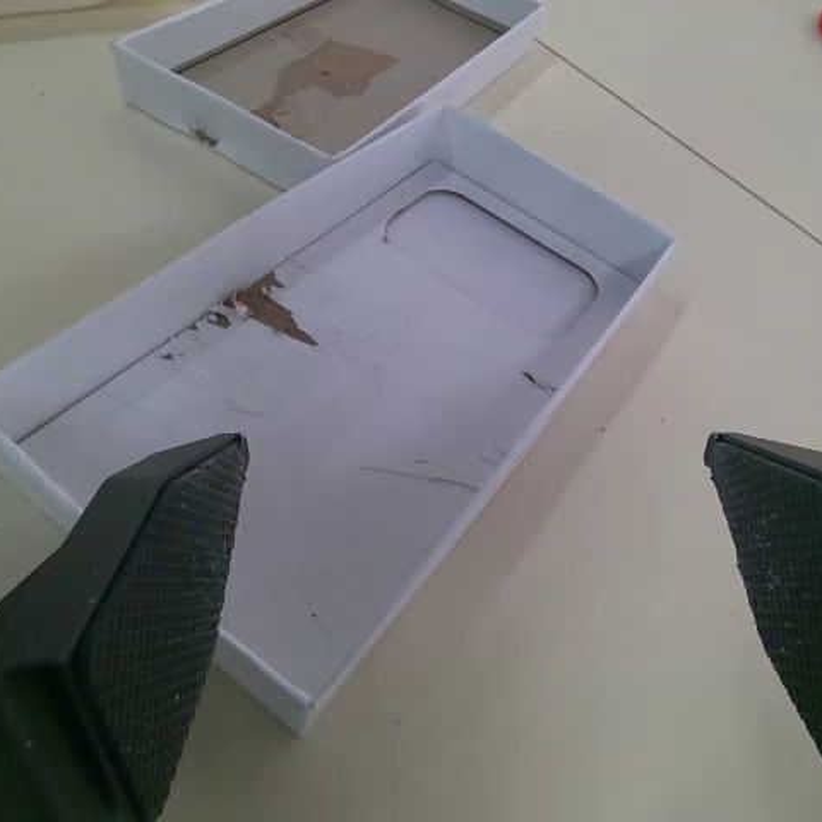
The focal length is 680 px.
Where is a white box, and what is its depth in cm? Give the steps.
Pixel: (403, 86)
Edges: (124, 94), (475, 94)
Span in pixels = 475 - 124 = 351 px
Physical span: about 15.4 cm
Depth = focal length * physical span / span in pixels = 680 * 15.4 / 351 = 29.8 cm
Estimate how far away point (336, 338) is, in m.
0.23
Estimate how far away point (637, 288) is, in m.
0.25
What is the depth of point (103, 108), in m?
0.27
